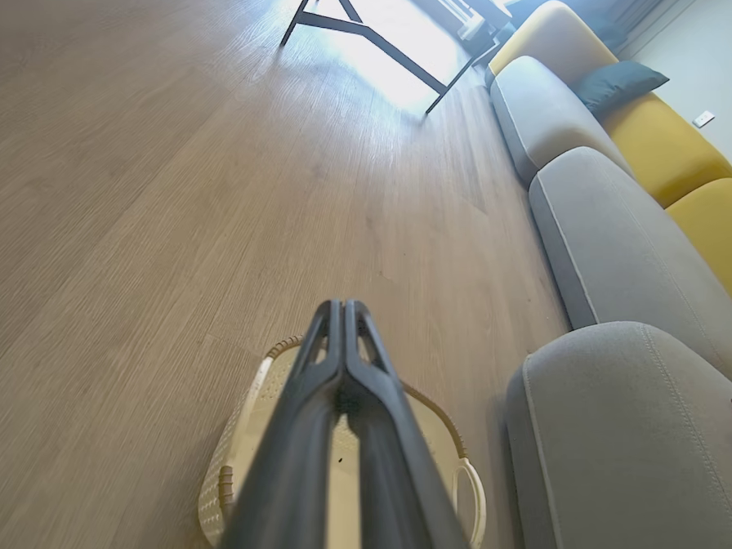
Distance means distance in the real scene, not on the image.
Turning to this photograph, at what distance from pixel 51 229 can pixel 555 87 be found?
2274 mm

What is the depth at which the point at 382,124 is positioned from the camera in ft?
4.410

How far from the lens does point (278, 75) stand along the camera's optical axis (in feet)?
3.659

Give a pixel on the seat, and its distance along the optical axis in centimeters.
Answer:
(619, 436), 58.2 centimeters

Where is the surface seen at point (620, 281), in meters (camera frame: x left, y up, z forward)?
(-0.724, -0.019, 1.150)

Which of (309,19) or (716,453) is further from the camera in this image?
(309,19)

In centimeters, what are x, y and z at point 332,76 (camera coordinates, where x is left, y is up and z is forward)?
(11.5, 67.7, 133.4)

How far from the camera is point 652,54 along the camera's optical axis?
2.648 metres

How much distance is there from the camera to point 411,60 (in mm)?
1486

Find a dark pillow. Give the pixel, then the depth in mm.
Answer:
(623,82), 2241 mm

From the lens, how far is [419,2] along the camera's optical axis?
2.949 m

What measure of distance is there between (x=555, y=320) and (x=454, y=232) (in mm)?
427

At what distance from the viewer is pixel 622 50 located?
2.892 metres

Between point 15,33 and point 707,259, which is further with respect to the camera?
point 707,259

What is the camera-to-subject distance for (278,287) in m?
0.701

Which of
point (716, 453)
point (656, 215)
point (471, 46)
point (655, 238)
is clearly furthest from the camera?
point (471, 46)

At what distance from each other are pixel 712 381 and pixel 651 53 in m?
3.004

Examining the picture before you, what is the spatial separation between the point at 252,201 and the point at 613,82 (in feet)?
8.040

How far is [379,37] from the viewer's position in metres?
1.447
